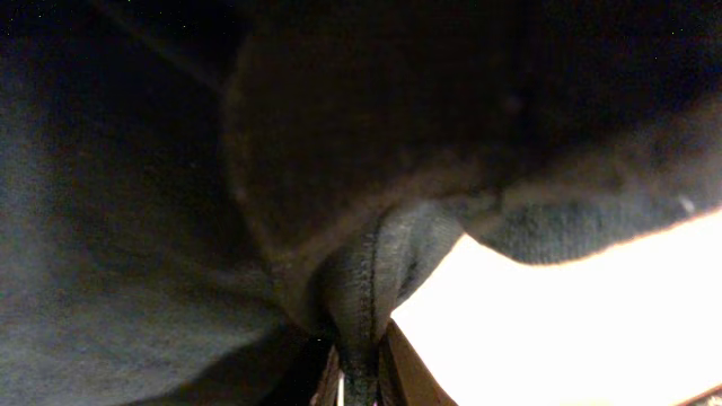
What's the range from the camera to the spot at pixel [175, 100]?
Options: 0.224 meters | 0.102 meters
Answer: 0.102 meters
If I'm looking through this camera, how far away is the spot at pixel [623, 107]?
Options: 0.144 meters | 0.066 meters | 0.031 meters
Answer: 0.144 meters
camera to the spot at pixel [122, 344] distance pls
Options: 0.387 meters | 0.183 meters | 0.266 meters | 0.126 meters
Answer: 0.126 meters
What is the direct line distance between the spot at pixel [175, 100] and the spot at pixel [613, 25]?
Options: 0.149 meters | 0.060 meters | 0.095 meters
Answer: 0.149 meters
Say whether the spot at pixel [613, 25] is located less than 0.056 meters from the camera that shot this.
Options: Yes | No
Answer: No
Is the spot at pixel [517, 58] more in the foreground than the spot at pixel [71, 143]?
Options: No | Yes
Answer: No
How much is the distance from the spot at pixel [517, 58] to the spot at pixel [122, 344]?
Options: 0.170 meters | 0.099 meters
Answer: 0.170 meters
